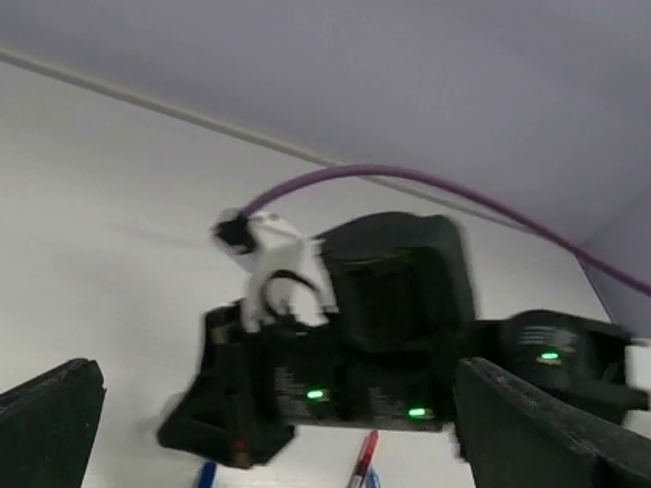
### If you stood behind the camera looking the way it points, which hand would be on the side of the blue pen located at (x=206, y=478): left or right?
left

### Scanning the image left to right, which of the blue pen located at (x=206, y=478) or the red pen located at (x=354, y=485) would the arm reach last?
the red pen

